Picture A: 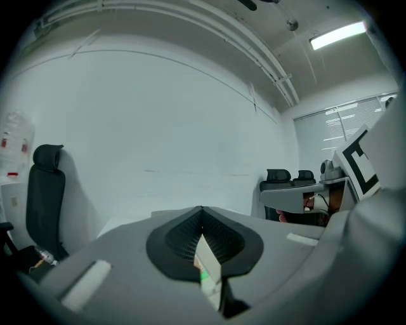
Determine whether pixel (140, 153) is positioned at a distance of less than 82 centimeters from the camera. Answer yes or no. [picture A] Yes.
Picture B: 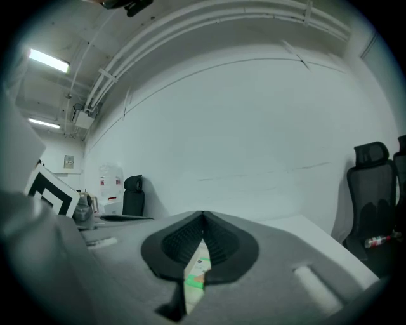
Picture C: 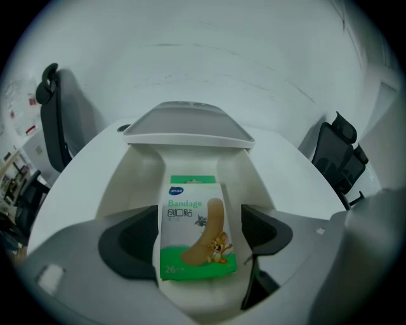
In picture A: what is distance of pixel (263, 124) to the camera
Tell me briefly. Depth: 136 centimeters.
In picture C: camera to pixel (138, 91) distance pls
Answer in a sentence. I'd say 31 centimeters.
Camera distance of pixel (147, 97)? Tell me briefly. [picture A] Close to 57 centimeters.
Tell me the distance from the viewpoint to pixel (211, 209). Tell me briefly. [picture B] Roughly 65 centimeters from the viewpoint.
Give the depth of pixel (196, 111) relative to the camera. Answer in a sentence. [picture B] The depth is 76 centimeters.
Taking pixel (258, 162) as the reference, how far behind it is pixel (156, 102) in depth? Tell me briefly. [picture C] About 11 centimeters further away.
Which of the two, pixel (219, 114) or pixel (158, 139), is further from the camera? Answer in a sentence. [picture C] Pixel (219, 114) is further away.
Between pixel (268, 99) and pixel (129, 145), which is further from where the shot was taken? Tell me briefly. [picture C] pixel (268, 99)
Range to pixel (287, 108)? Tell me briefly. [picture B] Maybe 52 centimeters.
